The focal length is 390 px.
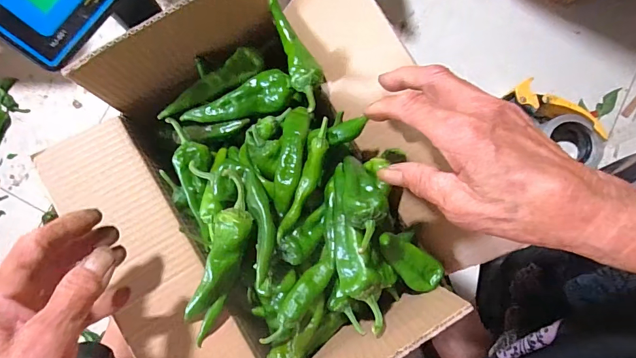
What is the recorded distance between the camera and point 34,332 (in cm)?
20.1

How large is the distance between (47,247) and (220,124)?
6.86 inches

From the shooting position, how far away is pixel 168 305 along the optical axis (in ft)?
1.115

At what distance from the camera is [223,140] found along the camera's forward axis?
1.238 feet

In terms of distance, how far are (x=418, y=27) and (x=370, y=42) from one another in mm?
443

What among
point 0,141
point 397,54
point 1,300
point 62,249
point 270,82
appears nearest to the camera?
point 1,300

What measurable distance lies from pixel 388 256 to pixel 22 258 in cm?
25.5

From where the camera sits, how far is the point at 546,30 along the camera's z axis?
725 mm

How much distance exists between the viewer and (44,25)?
37.2 centimetres

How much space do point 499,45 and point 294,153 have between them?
0.564 meters

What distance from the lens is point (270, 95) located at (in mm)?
364

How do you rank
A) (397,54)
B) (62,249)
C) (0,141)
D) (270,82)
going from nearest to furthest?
(62,249), (397,54), (270,82), (0,141)

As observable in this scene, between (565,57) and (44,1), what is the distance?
797 millimetres

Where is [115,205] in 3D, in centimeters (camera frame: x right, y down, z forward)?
(-18.4, 2.4, 35.0)

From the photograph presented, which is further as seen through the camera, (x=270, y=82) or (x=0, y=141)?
(x=0, y=141)

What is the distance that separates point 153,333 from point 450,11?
0.704 meters

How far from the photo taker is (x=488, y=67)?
2.324 ft

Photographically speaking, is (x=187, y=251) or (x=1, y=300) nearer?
(x=1, y=300)

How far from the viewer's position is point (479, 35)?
0.718 m

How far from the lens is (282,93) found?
36.4 centimetres

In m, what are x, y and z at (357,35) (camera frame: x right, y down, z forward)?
(0.033, -0.123, 0.338)

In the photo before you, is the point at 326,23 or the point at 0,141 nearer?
the point at 326,23

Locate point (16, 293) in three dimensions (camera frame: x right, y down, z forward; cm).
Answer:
(-17.4, 6.6, 22.0)
